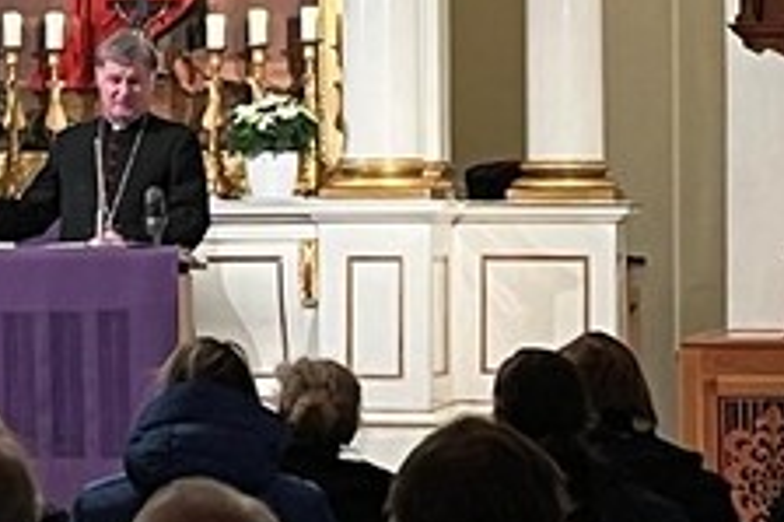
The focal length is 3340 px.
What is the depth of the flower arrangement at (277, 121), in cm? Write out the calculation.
Edges: (225, 125), (318, 125)
Physical span: about 34.7 cm
Span in pixels = 318 - 225 = 93 px
Distance = focal length * physical span / span in pixels = 3340 * 34.7 / 93 = 1246.2 cm
